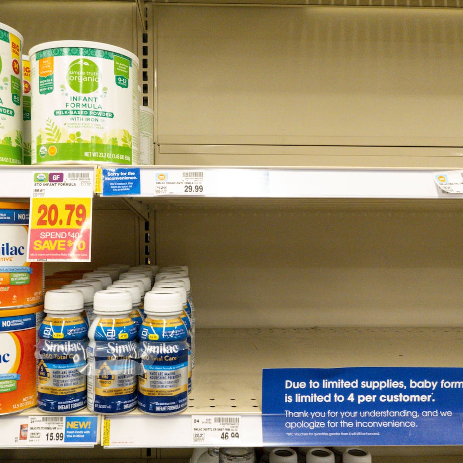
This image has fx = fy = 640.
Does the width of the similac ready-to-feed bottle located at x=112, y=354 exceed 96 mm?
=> no
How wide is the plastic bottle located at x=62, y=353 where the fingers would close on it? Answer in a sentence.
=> The plastic bottle located at x=62, y=353 has a width of 55 mm.
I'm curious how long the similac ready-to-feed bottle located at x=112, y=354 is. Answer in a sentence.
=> The true length of the similac ready-to-feed bottle located at x=112, y=354, not its pixel size, is 138 mm.
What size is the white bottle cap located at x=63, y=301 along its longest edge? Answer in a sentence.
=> The overall length of the white bottle cap located at x=63, y=301 works out to 44 mm.
